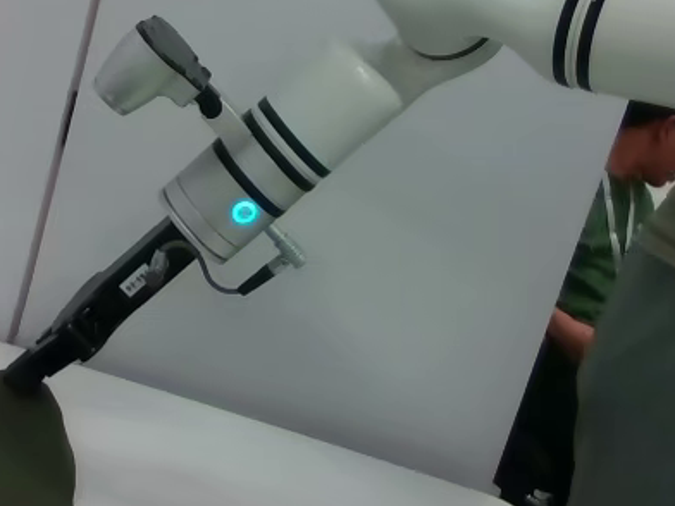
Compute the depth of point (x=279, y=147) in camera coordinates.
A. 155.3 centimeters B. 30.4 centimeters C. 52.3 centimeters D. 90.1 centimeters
C

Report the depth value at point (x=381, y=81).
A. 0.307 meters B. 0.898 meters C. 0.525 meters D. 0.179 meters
C

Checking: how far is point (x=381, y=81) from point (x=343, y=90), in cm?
2.0 centimeters.

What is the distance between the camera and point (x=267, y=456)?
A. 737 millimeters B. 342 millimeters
A

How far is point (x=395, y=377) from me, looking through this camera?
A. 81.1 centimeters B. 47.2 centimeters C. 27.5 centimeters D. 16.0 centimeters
A

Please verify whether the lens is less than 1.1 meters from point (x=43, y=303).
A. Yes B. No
A

